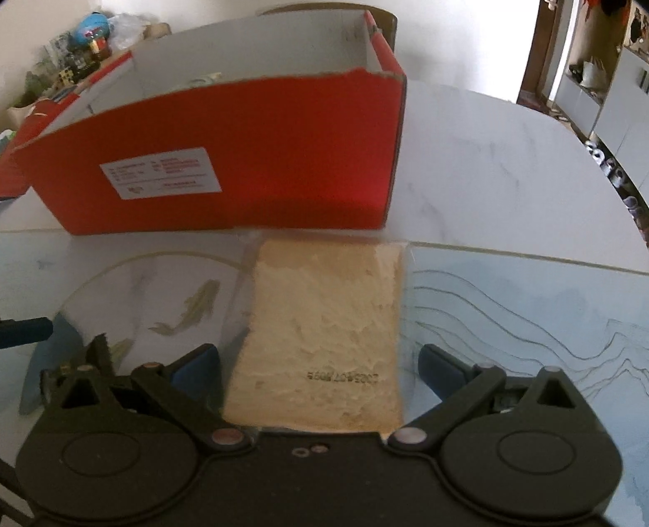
the box @ (252, 158) observed depth	15.1 cm
pixel (235, 409) vs the bread @ (327, 324) closest	pixel (235, 409)
true distance the bread @ (327, 324) to the box @ (252, 158)	9.1 cm
depth reading for pixel (455, 354)	15.0 cm
closest to lens, pixel (513, 320) or pixel (339, 82)	pixel (339, 82)
depth separation pixel (486, 404) to pixel (496, 51)	68.0 cm
pixel (131, 357) camera range	15.4 cm
